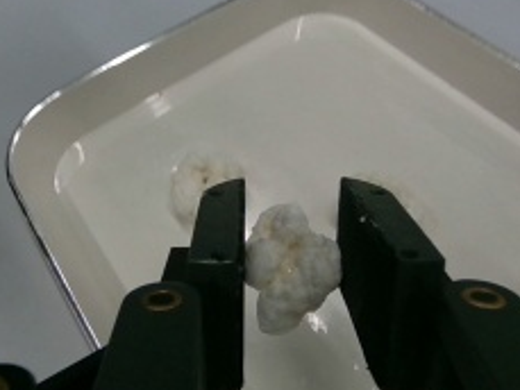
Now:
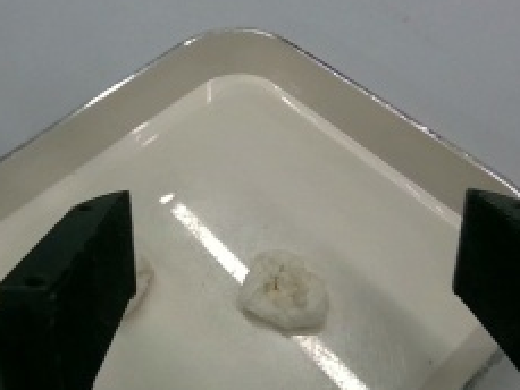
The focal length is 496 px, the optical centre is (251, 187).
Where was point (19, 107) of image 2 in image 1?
[102, 32]
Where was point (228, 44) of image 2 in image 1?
out of view
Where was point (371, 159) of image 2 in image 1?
[461, 101]
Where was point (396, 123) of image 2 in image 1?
[494, 63]
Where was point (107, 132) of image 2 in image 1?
[196, 58]
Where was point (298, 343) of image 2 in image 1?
hidden
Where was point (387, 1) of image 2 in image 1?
out of view
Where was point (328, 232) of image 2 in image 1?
[418, 163]
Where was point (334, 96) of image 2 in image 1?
[429, 37]
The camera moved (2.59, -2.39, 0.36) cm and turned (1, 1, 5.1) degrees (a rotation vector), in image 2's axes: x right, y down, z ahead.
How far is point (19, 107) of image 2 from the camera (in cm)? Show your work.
In image 1: (102, 32)
Lens distortion: small
Without the rotation = (102, 32) rotated by (-1, -1, -5.1) degrees = (80, 55)
Shift in x = 80 - 19 = 61 px
Pixels from centre = 80 - 251 = -171 px
Depth = (focal length · move right - pixels from centre · move ahead) / shift = (496 · 2.59 - (-171) · 0.36) / 61 = (1284.64 - (-61.56)) / 61 = 1346.2 / 61 = 22.1 cm
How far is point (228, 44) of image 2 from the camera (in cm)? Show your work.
In image 1: out of view, so can't triangulate
Estimated depth ≈ 19.5 cm
